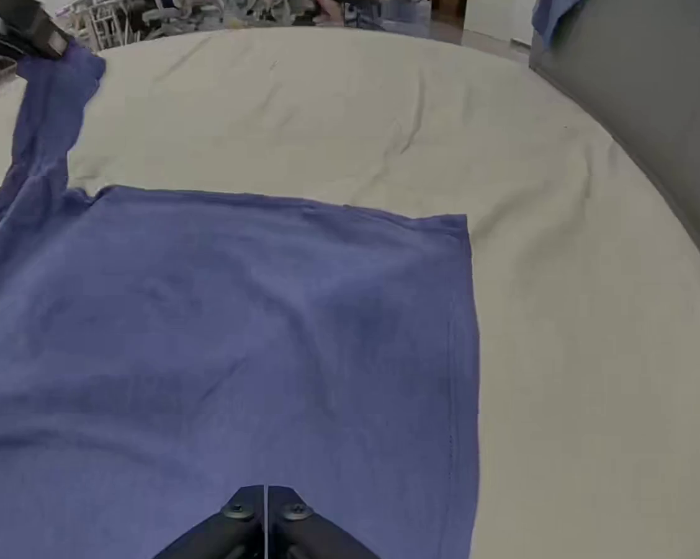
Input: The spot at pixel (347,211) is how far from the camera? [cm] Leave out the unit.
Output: 27.7
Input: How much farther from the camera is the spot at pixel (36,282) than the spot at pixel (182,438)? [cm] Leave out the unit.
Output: 4.6
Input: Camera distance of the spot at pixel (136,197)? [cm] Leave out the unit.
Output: 27.3
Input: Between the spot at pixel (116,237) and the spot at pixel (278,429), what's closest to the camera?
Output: spot at pixel (278,429)
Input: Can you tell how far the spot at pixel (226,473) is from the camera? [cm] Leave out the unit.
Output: 14.1
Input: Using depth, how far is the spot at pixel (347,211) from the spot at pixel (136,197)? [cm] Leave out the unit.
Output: 18.7
